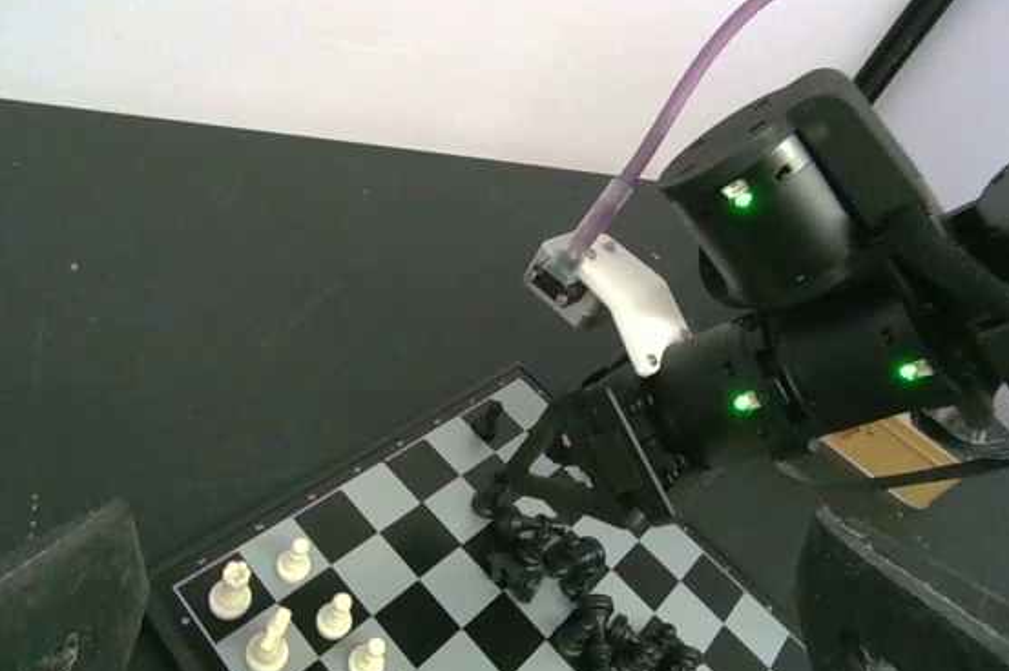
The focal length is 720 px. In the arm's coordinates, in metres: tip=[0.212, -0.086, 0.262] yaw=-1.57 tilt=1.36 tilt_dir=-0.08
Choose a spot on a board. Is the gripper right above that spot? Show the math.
Board: at (429, 567)
Going straight down, the gripper lands: below the picture
Error right in the picture ≈ 0.062 m
Error up in the picture ≈ 0.147 m
Picture right, in the arm's axes = (cos(yaw), sin(yaw)) = (cos(-1.57), sin(-1.57)) = (0.001, -1.000)
Picture up, in the arm's axes = (-sin(yaw), cos(yaw)) = (1.000, 0.001)
Move = error right × picture right + error up × picture up = 0.062 × (0.001, -1.000) + 0.147 × (1.000, 0.001) = (0.147, -0.062) m
New position = tip + move = (0.212, -0.086) + (0.147, -0.062) = (0.359, -0.148) m
Distance to move = √(0.147² + (-0.062)²) = 0.160 m
Lined up (within 0.02 m)? 0.160 ≥ 0.02, so no
